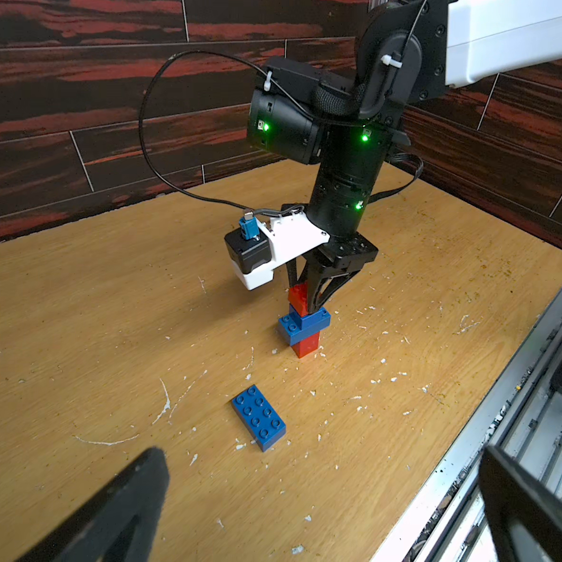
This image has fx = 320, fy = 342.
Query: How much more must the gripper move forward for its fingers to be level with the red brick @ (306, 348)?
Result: Still 289 mm.
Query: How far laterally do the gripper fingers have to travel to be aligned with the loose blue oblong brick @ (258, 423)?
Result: Best guess: 63 mm left.
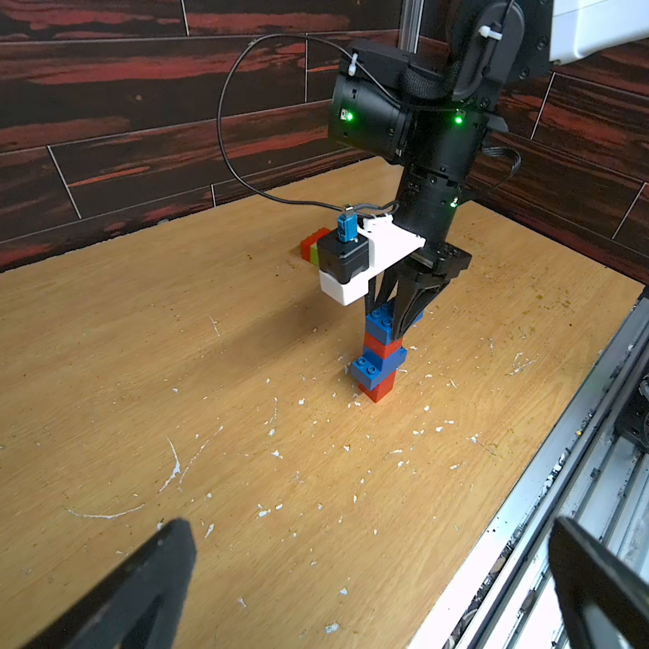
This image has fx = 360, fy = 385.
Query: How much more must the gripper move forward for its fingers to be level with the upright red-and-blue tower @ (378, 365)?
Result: Still 278 mm.
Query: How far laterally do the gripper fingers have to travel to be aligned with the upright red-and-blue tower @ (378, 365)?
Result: Best guess: 18 mm right.
